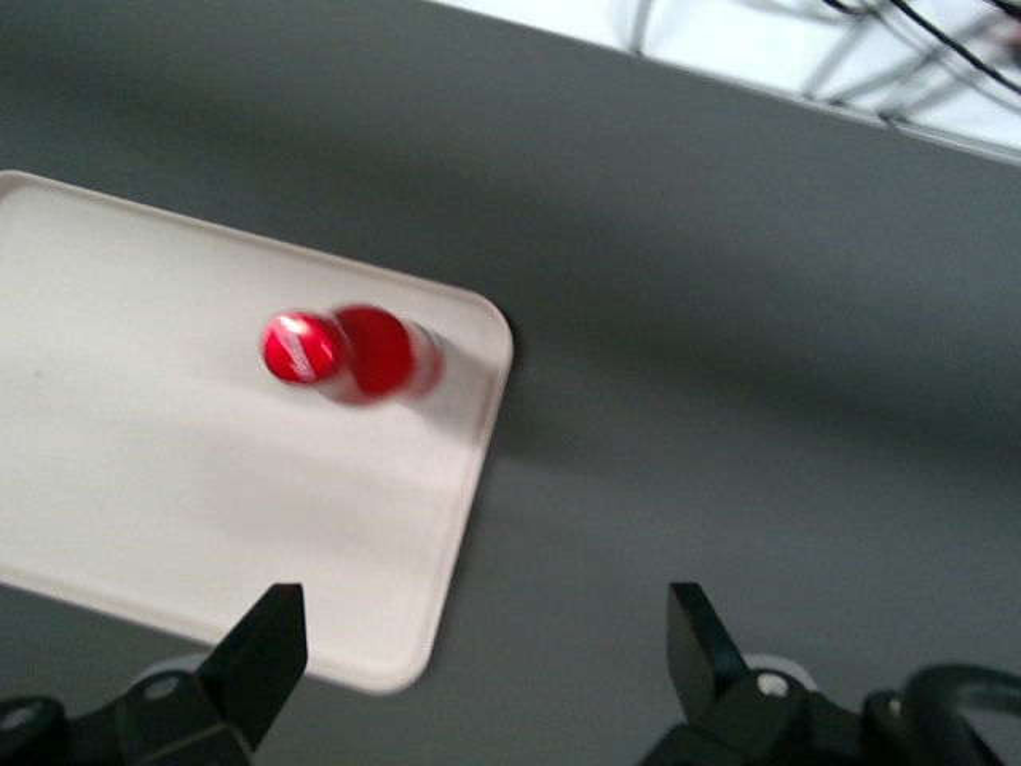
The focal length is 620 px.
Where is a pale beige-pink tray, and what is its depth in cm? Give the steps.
Pixel: (145, 481)
Opposite edges: (160, 628), (264, 238)
Apparent span = √((264 - 160)² + (628 - 238)²) = 404 px
True span ≈ 27.3 cm
Depth = focal length × true span / apparent span = 620 × 27.3 / 404 = 41.9 cm
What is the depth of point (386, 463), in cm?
41.0
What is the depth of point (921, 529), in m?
0.40
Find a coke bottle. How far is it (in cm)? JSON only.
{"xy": [343, 353], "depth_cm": 25.3}
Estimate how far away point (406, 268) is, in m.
0.41
